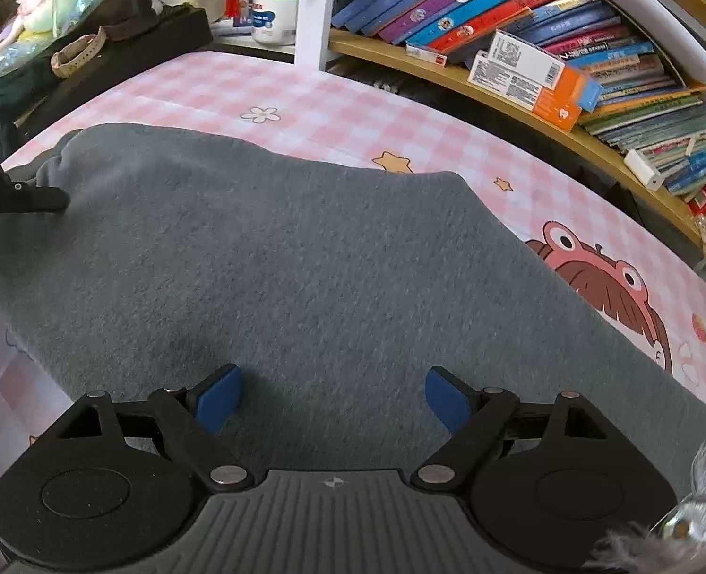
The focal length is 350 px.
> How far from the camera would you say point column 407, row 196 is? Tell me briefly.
Maybe 212 millimeters.
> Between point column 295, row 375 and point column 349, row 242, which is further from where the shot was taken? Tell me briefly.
point column 349, row 242
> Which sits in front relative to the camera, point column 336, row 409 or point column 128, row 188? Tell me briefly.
Point column 336, row 409, by the look of it.
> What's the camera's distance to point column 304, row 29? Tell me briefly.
Somewhere near 361 millimeters.
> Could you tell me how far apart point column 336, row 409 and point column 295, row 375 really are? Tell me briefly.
Just about 24 millimeters.
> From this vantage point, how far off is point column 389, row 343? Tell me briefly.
Looks like 171 millimeters.
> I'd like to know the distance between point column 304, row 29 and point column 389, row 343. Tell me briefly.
Roughly 413 millimeters.
